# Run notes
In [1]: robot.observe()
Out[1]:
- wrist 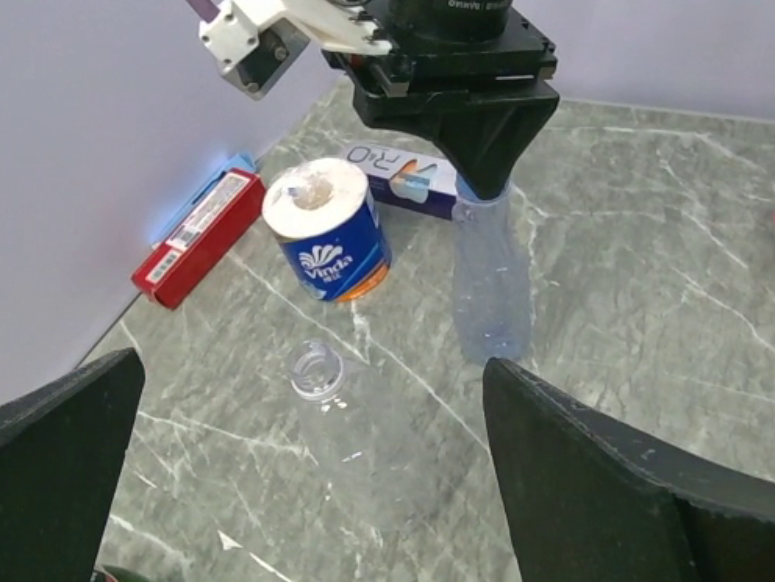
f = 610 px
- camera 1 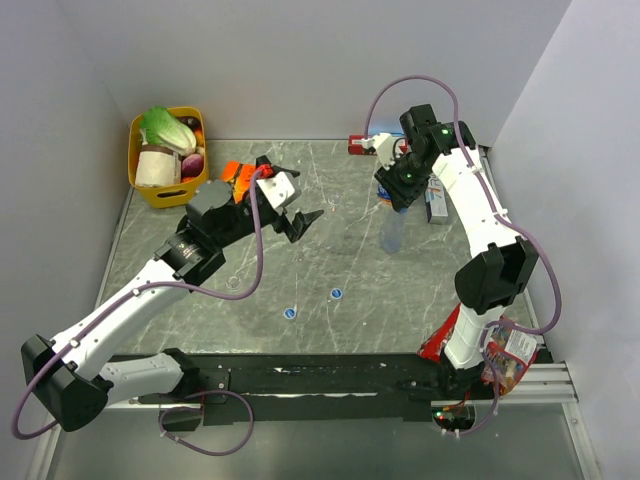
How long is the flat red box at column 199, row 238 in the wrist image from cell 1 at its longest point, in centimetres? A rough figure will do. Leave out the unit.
19
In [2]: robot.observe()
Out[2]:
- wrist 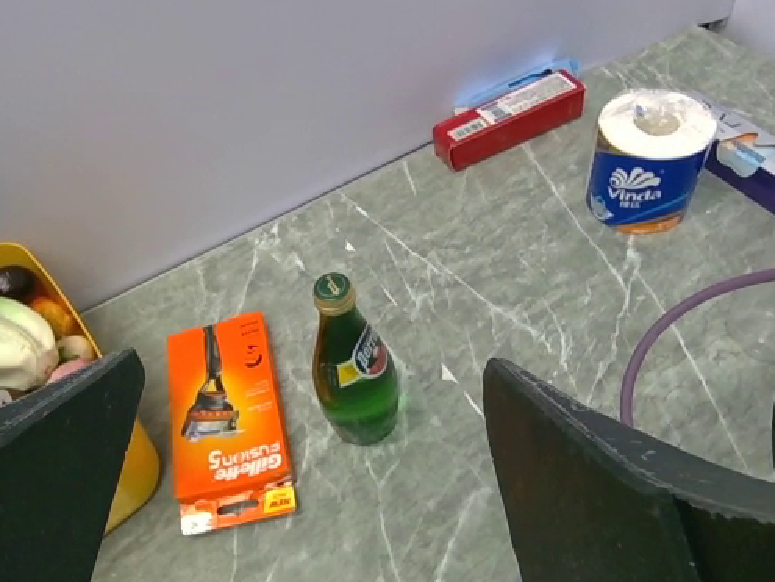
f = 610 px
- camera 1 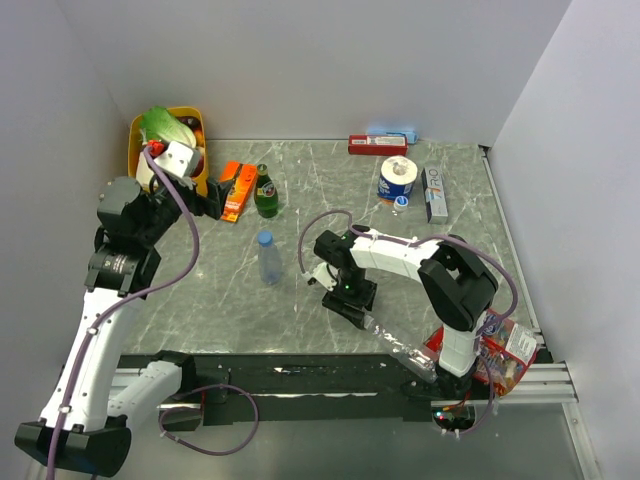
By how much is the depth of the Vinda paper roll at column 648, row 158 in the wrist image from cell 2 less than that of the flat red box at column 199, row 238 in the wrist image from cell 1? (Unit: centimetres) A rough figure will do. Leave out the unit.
13
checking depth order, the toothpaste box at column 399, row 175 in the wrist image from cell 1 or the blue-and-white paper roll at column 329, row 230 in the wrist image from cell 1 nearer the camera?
blue-and-white paper roll
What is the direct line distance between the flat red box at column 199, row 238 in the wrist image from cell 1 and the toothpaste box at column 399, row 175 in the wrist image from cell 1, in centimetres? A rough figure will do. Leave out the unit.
23
